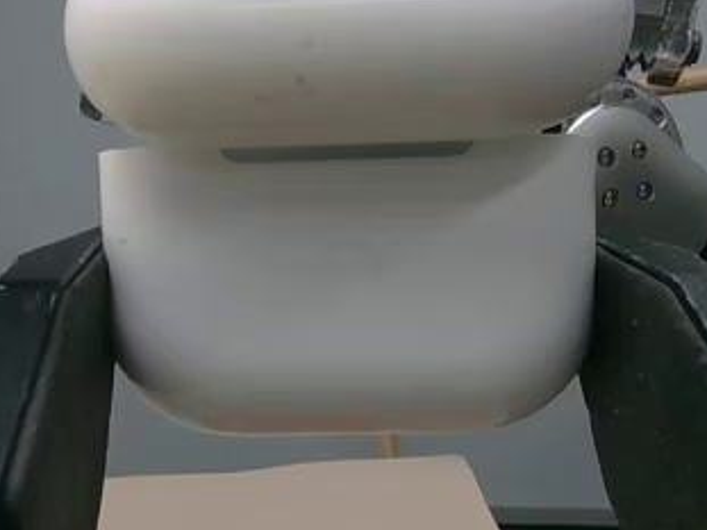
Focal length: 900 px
<question>how far away is the case @ (346, 235) from the camera in this shot
1) 324 mm
2) 169 mm
3) 621 mm
4) 88 mm</question>
<answer>4)</answer>
<question>Can you tell how far the point at (196, 406) is from the camera?
1) 56 mm
2) 89 mm</question>
<answer>2)</answer>
<question>If I'm looking through this camera, how far away is the point at (23, 287)?
1) 80 mm
2) 40 mm</question>
<answer>1)</answer>
<question>How far does the camera sit from the point at (187, 326)?
1) 20 mm
2) 88 mm
3) 42 mm
4) 10 mm</question>
<answer>2)</answer>
<question>160 mm: is the point at (260, 315) farther than that from the camera?
1) Yes
2) No</question>
<answer>2)</answer>
<question>From the camera, how far is the point at (32, 296)?
1) 79 mm
2) 173 mm</question>
<answer>1)</answer>
<question>Please compute the straight-line distance between the point at (187, 326) and the case @ (346, 235).
1) 18 mm
2) 34 mm</question>
<answer>1)</answer>
<question>Estimate the camera's range to the point at (339, 189).
1) 87 mm
2) 255 mm
3) 437 mm
4) 149 mm</question>
<answer>1)</answer>
